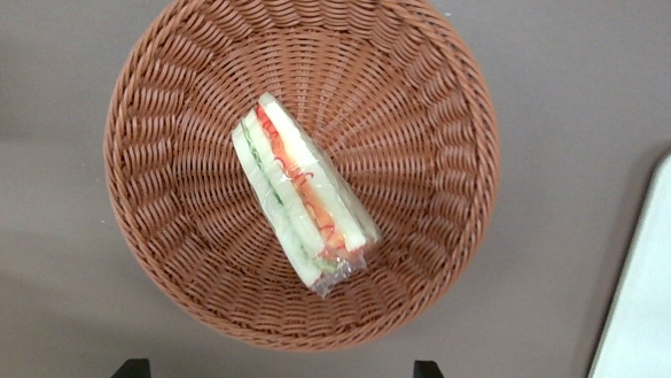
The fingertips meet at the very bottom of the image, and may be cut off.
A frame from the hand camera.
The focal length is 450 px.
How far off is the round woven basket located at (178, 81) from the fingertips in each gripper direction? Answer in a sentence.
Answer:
The move that takes the tool tip to the round woven basket, in its own frame, is 94 millimeters left, 131 millimeters up and 202 millimeters forward.
